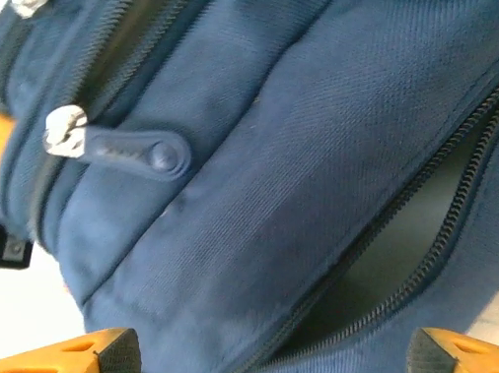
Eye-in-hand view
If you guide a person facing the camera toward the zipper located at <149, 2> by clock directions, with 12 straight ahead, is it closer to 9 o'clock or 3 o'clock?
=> 3 o'clock
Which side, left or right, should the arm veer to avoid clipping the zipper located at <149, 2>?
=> right
